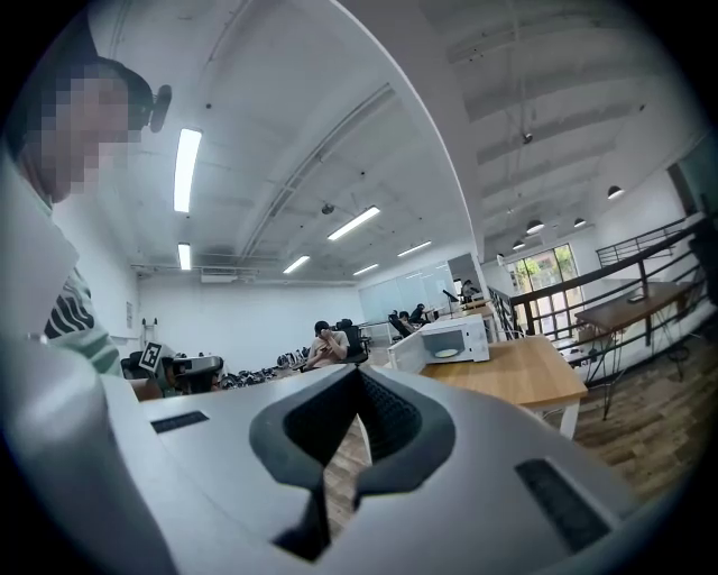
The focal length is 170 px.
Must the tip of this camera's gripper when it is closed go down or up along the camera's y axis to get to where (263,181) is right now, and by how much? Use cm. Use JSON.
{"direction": "up", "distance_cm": 170.8}

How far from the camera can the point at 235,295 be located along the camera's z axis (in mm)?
4442

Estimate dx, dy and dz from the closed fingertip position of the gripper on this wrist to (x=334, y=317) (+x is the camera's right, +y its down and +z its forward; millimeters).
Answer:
(-1003, 1239, 6488)

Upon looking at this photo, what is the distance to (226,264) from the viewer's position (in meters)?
3.88

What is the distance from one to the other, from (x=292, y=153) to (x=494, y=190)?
502.4 cm

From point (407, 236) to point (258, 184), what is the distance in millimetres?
5152

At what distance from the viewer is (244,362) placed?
13.241ft

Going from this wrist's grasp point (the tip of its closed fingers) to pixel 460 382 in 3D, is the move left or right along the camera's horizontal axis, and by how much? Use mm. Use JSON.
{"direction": "right", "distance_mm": 527}

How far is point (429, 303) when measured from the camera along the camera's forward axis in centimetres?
580.3

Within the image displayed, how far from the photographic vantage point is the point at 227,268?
152.93 inches

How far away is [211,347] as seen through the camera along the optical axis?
3544 mm

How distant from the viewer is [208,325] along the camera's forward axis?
367.1 cm

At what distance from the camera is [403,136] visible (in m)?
2.10

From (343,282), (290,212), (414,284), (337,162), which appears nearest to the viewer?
(337,162)

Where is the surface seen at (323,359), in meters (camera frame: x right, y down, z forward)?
(-0.466, 0.956, 2.022)

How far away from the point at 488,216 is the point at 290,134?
6.48 metres

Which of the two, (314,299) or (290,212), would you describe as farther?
(314,299)

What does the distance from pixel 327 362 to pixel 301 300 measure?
430.4 centimetres

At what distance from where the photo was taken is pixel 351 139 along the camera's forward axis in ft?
6.79

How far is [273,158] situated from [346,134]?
108.2 centimetres

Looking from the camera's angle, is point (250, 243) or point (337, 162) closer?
point (337, 162)

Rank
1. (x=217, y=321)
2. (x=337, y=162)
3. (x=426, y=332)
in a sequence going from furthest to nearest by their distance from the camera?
(x=217, y=321), (x=337, y=162), (x=426, y=332)

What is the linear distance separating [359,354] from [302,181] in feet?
10.29

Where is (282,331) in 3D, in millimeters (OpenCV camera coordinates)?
(-2552, 1541, 5139)

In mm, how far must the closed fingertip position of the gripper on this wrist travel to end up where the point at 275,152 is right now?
2805

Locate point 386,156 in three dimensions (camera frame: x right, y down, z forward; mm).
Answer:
(451, -2210, 2504)

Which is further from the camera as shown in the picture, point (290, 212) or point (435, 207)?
point (435, 207)
